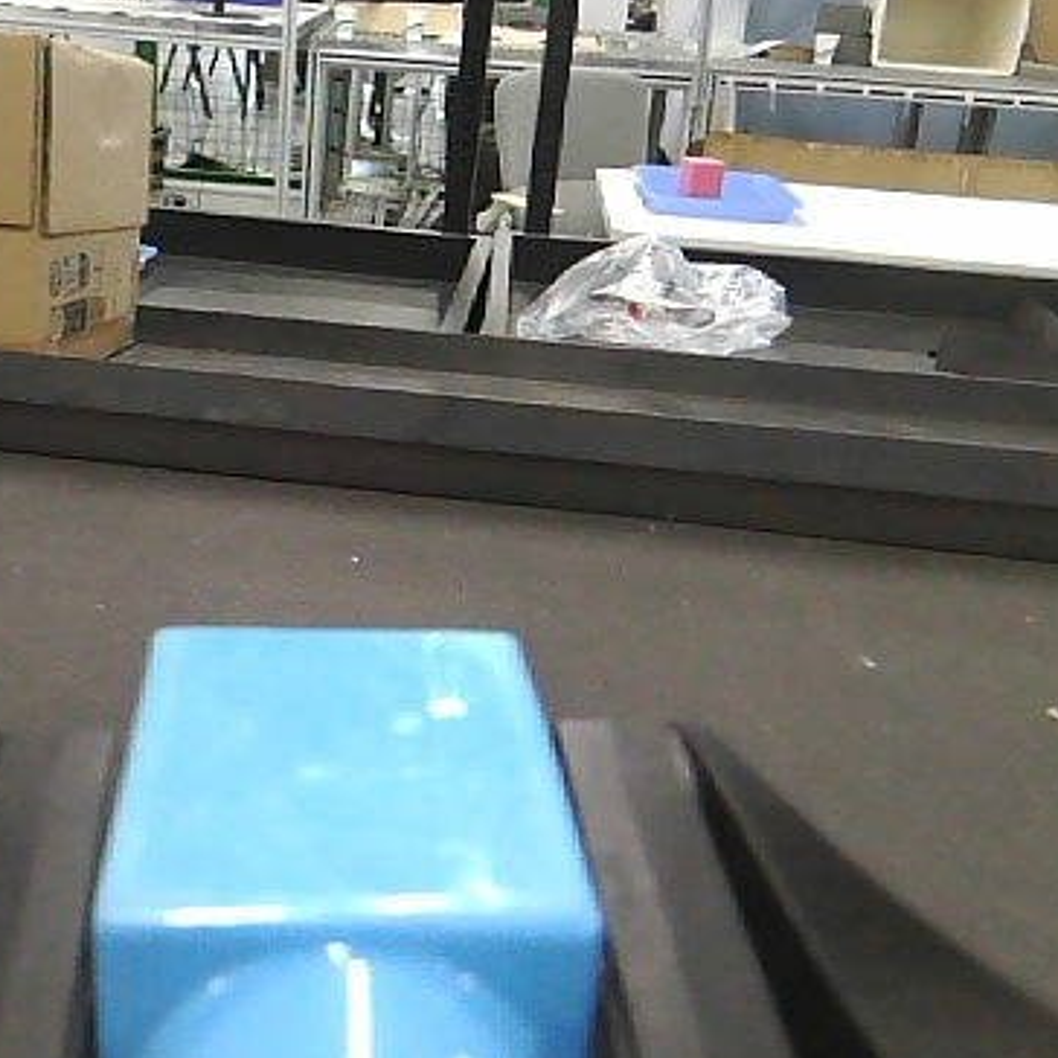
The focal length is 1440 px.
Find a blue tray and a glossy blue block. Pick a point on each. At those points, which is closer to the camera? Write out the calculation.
Blue tray: at (736, 196), depth ≈ 215.2 cm
Glossy blue block: at (344, 794), depth ≈ 9.2 cm
Depths: 9.2 < 215.2
Closer to the camera: glossy blue block
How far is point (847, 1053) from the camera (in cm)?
7.3
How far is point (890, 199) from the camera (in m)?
2.318
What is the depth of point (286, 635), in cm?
11.1
